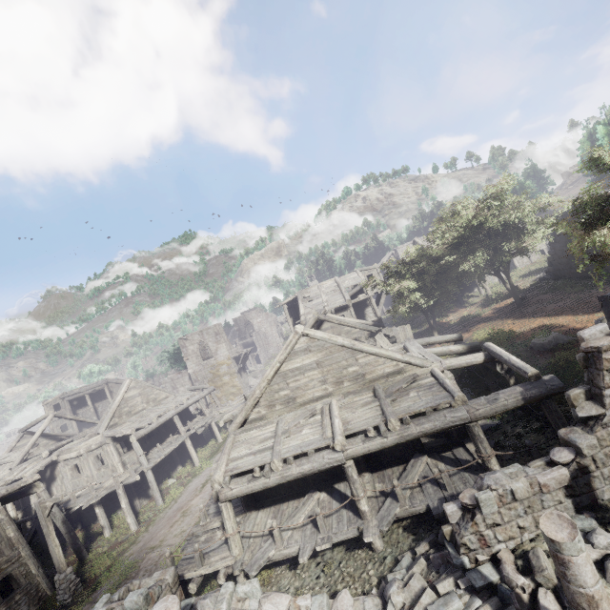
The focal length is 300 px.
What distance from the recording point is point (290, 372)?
41.1 feet

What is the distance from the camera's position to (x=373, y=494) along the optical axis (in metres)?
10.7

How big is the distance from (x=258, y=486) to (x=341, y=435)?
130 inches

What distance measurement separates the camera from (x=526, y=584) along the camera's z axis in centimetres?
638

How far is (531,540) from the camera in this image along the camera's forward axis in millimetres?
7215

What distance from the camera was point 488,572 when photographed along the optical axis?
7004 millimetres

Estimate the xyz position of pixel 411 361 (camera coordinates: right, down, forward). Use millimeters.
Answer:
(4159, 2220, 11938)

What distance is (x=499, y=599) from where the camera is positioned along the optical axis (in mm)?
6562

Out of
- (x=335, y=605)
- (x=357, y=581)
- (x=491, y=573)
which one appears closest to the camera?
(x=491, y=573)

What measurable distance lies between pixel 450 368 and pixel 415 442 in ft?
10.5

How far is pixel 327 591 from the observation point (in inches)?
364

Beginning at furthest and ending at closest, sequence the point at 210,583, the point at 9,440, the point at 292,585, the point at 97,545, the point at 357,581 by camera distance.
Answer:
the point at 9,440 > the point at 97,545 > the point at 210,583 > the point at 292,585 > the point at 357,581

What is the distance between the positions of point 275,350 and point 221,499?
56195 mm

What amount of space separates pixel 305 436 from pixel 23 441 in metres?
33.8

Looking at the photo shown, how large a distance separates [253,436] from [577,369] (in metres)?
12.8

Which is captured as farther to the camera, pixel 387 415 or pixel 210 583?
pixel 210 583

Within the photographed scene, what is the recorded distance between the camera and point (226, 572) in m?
10.0

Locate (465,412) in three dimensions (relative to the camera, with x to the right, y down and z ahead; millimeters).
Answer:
(5060, 3378, 9609)

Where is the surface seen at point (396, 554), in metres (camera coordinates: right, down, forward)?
(2.76, 7.48, 9.15)

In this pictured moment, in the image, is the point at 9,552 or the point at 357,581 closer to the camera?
the point at 357,581

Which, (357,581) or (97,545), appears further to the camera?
(97,545)

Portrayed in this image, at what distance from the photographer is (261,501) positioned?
1231 cm

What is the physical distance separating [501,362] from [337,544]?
9052mm
